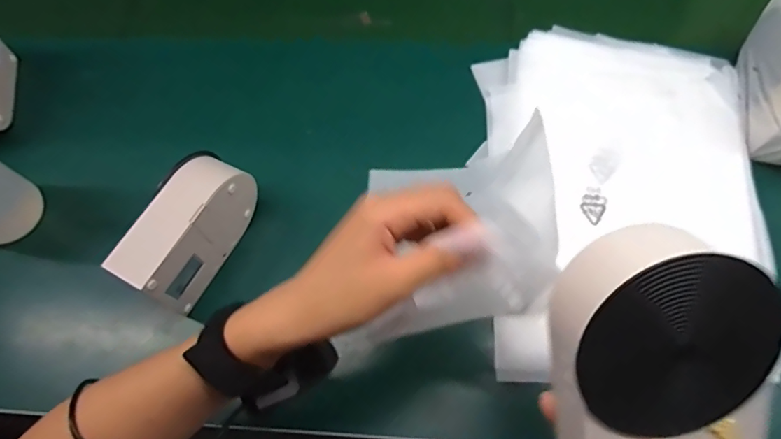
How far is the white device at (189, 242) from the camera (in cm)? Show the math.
Opposite edges: (230, 164), (143, 291)
Real size ≈ 14.1 cm
Size in the image = √((230 - 143)² + (291 - 164)²) = 154 px
Focal length ≈ 500 px
Depth = focal length × real size / size in the image = 500 × 14.1 / 154 = 45.8 cm
